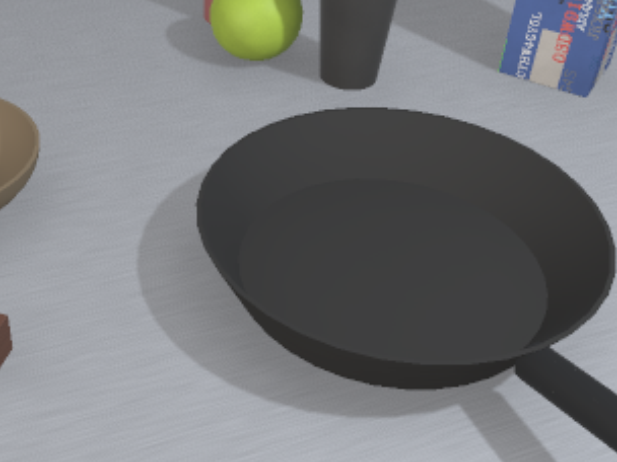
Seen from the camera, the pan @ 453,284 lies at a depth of 584 mm.
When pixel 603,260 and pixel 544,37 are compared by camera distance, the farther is pixel 544,37.
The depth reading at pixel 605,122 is 755 mm.
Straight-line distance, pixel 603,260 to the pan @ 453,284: 84 mm.
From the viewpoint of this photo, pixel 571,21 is 754 mm away.
